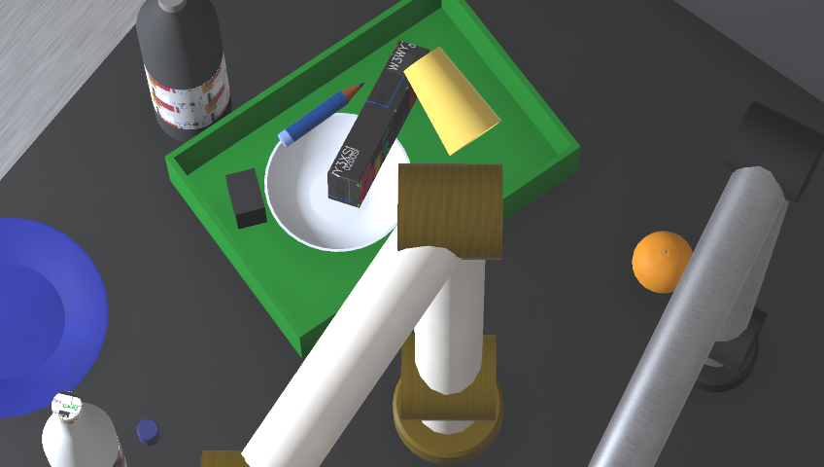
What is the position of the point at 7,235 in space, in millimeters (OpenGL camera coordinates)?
(-452, -3, -3465)

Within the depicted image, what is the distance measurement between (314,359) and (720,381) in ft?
1.941

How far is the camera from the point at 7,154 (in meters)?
4.227

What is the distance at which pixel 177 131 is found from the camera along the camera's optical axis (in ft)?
11.462

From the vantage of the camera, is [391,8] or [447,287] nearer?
[447,287]

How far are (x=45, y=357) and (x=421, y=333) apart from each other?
0.498m

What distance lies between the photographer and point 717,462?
11.103ft

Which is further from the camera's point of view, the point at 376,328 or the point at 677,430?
the point at 677,430

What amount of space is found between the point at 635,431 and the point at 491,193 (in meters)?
0.264

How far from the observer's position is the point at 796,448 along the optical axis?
338.9cm

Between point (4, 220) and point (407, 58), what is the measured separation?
19.12 inches

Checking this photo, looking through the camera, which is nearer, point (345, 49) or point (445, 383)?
point (445, 383)

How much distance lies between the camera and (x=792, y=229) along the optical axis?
347.6cm

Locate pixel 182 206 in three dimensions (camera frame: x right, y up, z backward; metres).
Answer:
(-0.259, 0.030, -3.491)

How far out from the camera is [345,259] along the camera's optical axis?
346.5 cm

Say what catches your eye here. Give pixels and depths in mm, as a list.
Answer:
- cylinder (149,432): 3375 mm
- bottle (81,435): 3151 mm

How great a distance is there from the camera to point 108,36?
14.061ft

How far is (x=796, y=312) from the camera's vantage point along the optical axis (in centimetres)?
344.2
